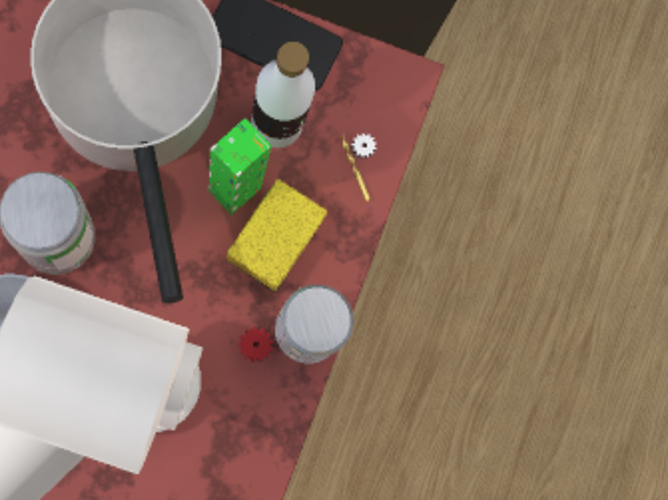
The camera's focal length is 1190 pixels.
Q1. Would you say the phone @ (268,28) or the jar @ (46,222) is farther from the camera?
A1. the phone

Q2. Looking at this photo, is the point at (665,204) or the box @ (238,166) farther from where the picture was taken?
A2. the point at (665,204)

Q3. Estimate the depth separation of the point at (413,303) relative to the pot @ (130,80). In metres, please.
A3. 0.82 m

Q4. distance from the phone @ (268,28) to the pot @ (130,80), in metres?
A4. 0.17 m

